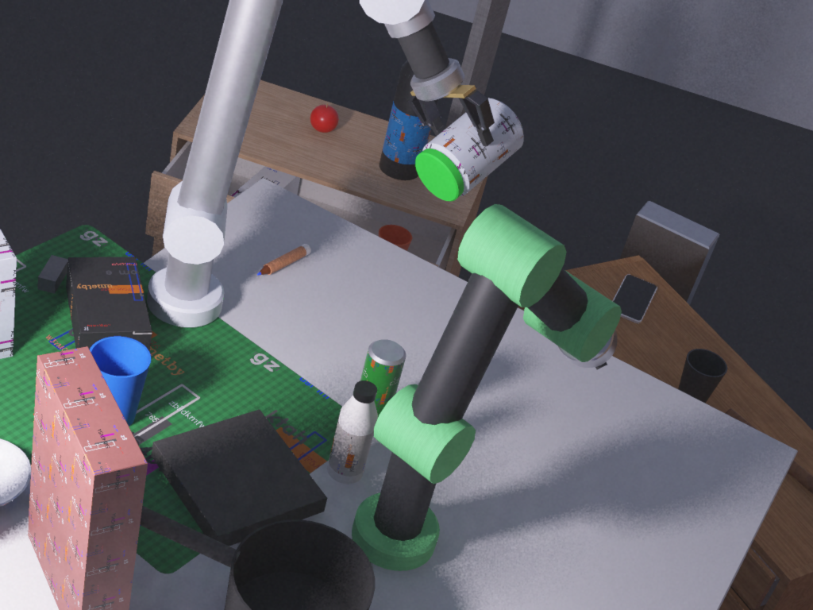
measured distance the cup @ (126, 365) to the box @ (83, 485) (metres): 0.44
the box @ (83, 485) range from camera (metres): 1.44
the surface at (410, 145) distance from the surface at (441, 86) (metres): 0.97
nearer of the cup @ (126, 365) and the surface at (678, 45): cup @ (126, 365)
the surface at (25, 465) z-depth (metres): 1.75
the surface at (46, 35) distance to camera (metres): 4.32
